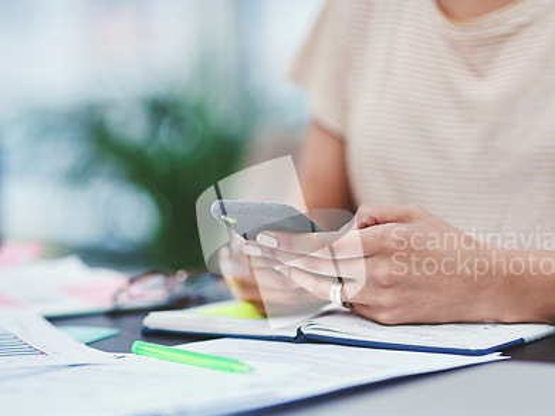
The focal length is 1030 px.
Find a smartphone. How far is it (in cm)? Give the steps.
Position in the image: (261, 217)
Edges: (212, 212), (320, 226)
Span in the image = sqrt((320 - 212)^2 + (226 - 212)^2) = 109 px
True span: about 7.1 cm
Depth = focal length * true span / span in the image = 1030 * 7.1 / 109 = 67.1 cm
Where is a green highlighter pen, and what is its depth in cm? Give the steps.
Position in the image: (188, 357)
Edges: (132, 347), (250, 369)
Span in the image = sqrt((250 - 132)^2 + (369 - 347)^2) = 120 px
True span: about 7.0 cm
Depth = focal length * true span / span in the image = 1030 * 7.0 / 120 = 60.1 cm
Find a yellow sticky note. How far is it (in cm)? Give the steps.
Position in the image: (234, 311)
Edges: (200, 311), (264, 317)
Span in the image = sqrt((264 - 200)^2 + (317 - 311)^2) = 64 px
True span: about 4.9 cm
Depth = focal length * true span / span in the image = 1030 * 4.9 / 64 = 78.9 cm
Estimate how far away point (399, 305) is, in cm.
70.6
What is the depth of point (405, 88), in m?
1.005
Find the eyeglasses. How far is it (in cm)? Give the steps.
Position in the image: (168, 288)
Edges: (114, 296), (220, 281)
Span in the image = sqrt((220 - 114)^2 + (296 - 281)^2) = 107 px
True span: about 9.3 cm
Depth = focal length * true span / span in the image = 1030 * 9.3 / 107 = 89.5 cm
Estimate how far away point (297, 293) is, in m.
0.745
